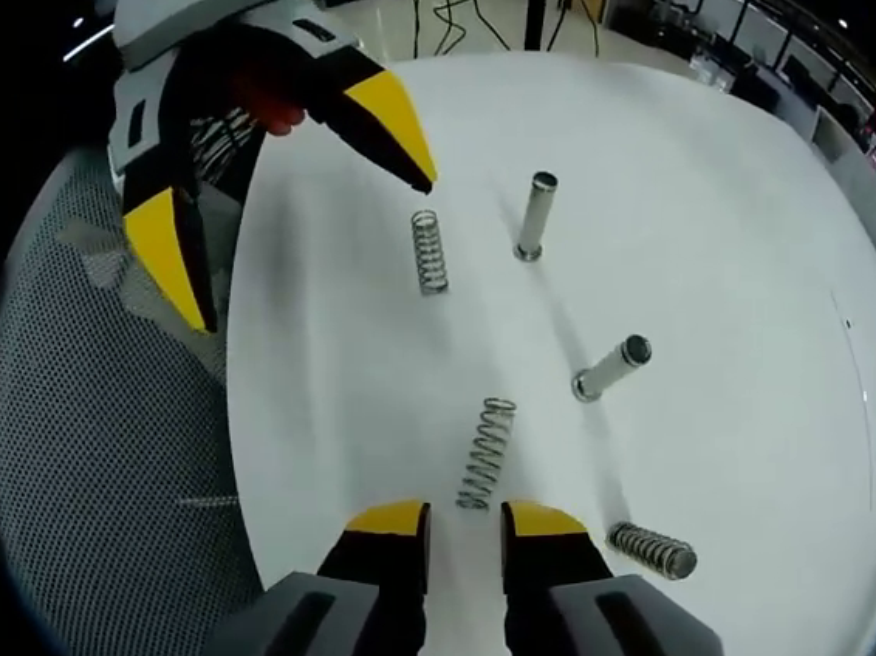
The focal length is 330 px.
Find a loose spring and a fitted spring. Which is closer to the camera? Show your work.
Loose spring: at (486, 451), depth ≈ 15.1 cm
Fitted spring: at (643, 543), depth ≈ 10.7 cm
Depths: 10.7 < 15.1
Answer: fitted spring
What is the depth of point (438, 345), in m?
0.168
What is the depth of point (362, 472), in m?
0.150
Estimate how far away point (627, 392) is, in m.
0.156
